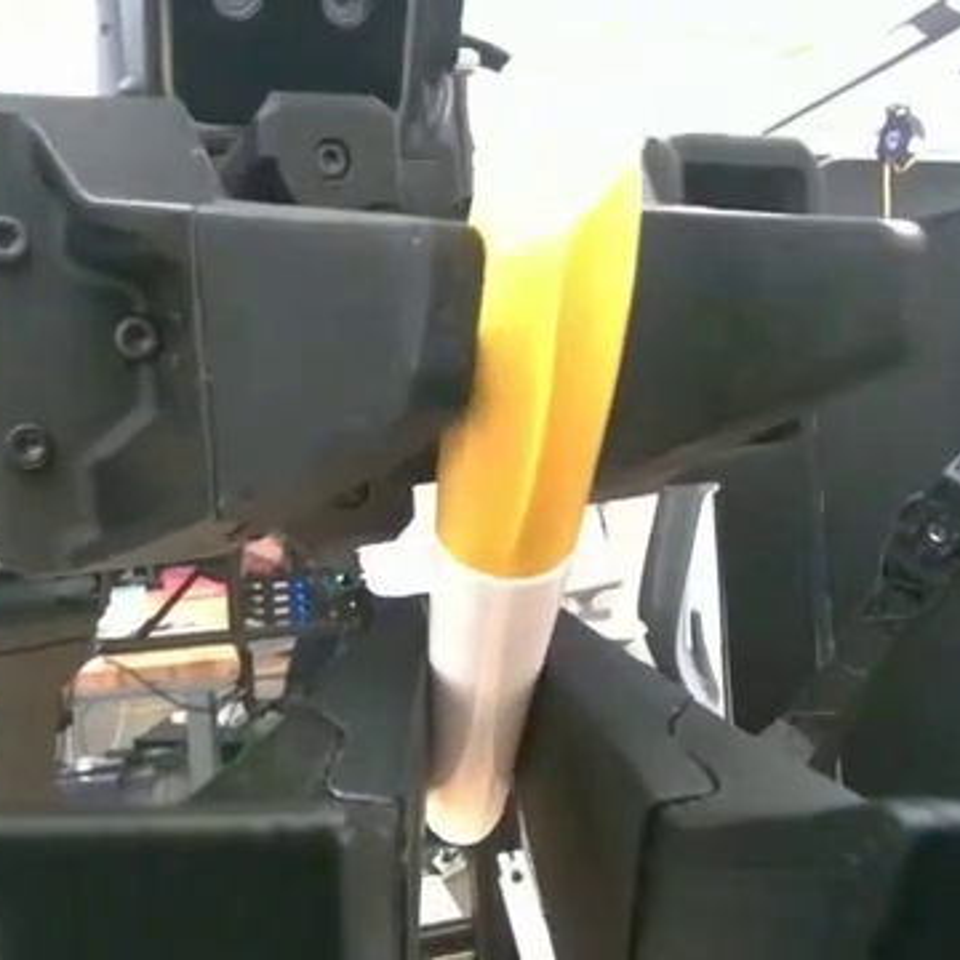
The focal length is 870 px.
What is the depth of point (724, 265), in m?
0.08
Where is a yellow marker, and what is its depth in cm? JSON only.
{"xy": [556, 212], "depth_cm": 6.3}
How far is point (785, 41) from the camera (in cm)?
257.6
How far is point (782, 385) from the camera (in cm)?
8.0
